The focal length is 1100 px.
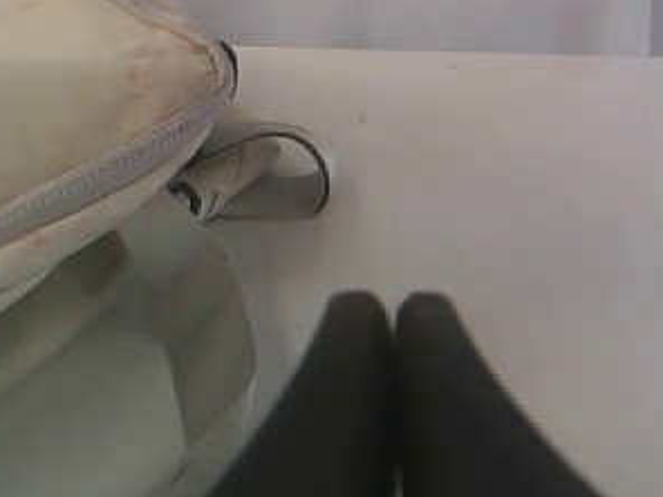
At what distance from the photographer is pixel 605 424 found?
1.436 ft

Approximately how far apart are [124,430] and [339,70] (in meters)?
0.373

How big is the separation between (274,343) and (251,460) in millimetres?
387

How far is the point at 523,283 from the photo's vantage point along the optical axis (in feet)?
1.705

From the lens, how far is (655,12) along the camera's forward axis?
2.522 ft

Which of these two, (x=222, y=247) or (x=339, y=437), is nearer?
(x=339, y=437)

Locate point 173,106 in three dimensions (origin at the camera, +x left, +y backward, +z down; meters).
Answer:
(0.066, -0.458, -0.059)

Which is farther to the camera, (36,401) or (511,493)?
(36,401)

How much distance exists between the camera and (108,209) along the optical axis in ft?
1.429

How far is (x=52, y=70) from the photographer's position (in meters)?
0.460

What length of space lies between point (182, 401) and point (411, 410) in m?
0.355

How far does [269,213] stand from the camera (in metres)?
0.569

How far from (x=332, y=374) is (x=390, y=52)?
2.261 feet

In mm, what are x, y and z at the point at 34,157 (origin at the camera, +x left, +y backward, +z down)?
(115, -433, -36)

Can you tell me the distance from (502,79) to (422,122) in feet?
0.321

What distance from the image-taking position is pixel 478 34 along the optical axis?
77.4cm

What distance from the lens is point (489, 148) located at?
0.642 meters

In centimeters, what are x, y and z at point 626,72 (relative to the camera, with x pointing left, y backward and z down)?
(-20.6, -75.8, -12.2)

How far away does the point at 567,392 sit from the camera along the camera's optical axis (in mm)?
453

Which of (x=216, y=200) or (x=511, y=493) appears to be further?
(x=216, y=200)
